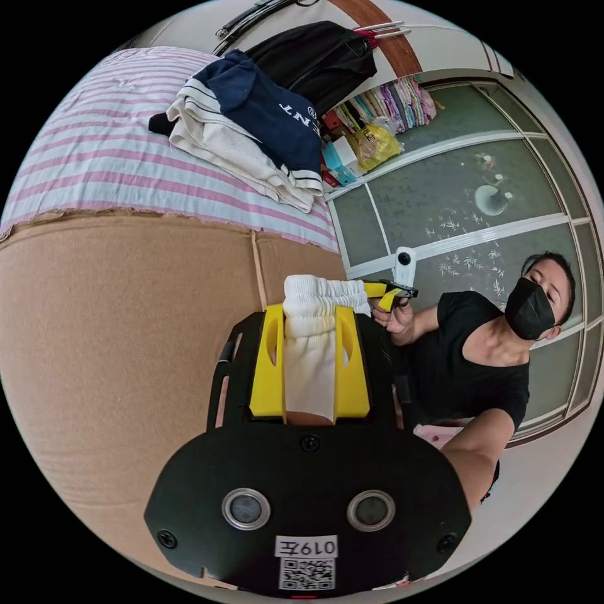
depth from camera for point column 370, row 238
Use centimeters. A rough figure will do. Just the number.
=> 197
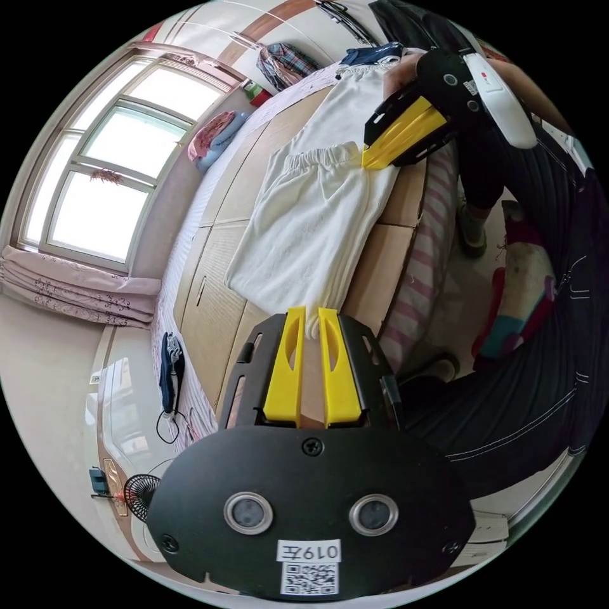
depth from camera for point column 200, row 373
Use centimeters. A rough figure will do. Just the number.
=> 57
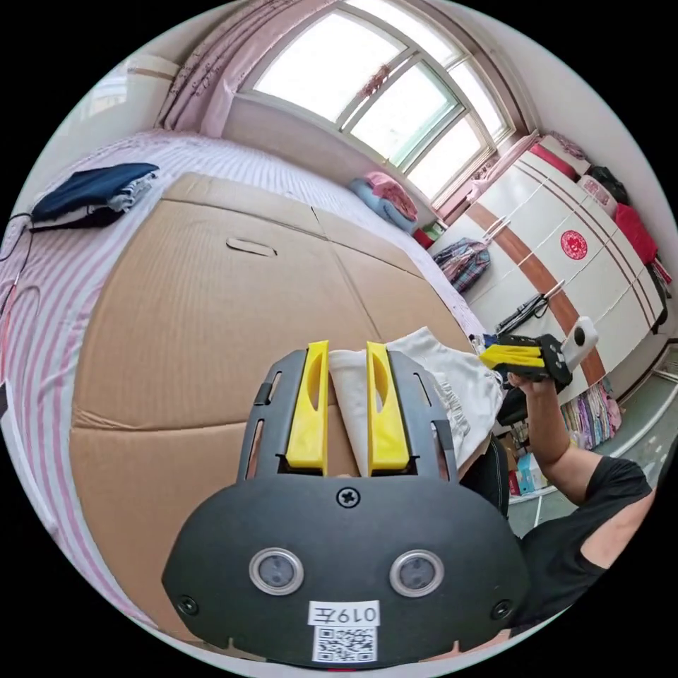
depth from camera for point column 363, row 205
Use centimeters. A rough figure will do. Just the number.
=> 171
